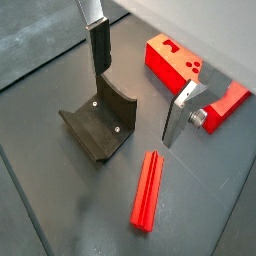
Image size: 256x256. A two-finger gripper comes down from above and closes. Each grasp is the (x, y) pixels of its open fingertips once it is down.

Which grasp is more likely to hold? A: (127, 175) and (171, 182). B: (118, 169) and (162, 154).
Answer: A

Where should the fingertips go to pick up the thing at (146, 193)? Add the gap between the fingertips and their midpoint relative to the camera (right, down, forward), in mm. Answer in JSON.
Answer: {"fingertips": [[132, 184], [163, 198]], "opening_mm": 57, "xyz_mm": [40, 84, 277]}

